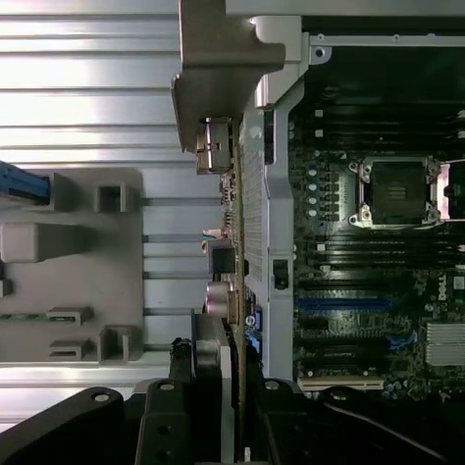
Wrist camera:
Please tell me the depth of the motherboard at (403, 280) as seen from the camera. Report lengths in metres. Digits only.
0.402
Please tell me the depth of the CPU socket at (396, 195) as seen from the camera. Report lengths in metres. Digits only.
0.399
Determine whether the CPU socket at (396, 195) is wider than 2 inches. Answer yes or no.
Yes.
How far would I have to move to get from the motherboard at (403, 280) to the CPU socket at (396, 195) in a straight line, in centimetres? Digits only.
8.9
